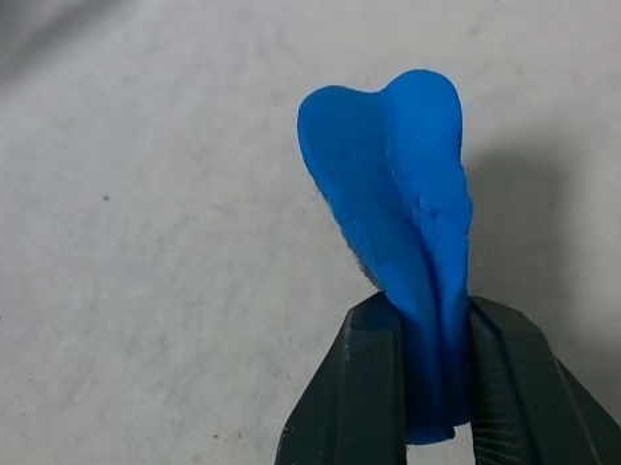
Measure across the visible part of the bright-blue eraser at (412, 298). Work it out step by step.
True span ≈ 6.4 cm
Endpoints: (374, 93), (440, 441)
Span in pixels = sqrt((440 - 374)^2 + (441 - 93)^2) = 354 px
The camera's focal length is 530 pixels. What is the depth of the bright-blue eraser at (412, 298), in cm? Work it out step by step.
Distance from the camera = focal length * true span / span in pixels = 530 * 6.4 / 354 = 9.6 cm
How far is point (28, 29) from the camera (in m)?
0.20
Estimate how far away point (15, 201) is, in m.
0.18
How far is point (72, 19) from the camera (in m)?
0.20
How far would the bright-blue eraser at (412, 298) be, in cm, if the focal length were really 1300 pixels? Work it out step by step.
Distance from the camera = focal length * true span / span in pixels = 1300 * 6.4 / 354 = 23.5 cm
